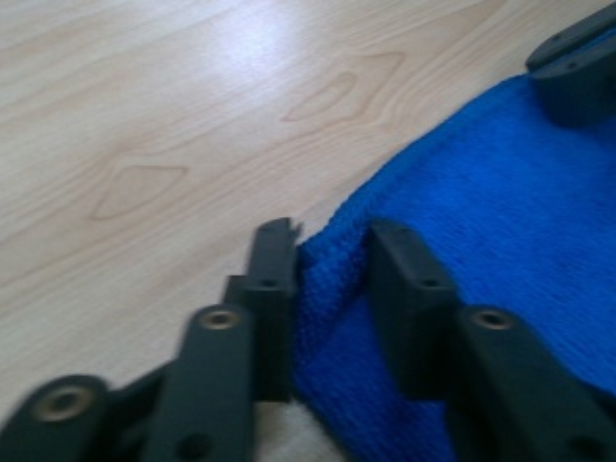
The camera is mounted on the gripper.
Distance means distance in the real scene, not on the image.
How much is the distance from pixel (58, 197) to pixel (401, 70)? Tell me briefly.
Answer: ~12.9 cm
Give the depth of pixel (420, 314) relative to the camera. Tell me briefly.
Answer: 7.2 cm from the camera.
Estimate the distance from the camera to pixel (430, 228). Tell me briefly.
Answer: Looks like 10.5 cm.
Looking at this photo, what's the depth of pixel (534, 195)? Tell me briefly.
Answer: Close to 11.6 cm.
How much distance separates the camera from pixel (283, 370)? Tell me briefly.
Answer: Roughly 7.3 cm from the viewpoint.
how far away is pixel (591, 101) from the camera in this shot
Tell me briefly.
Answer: The camera is 13.8 cm from pixel (591, 101).
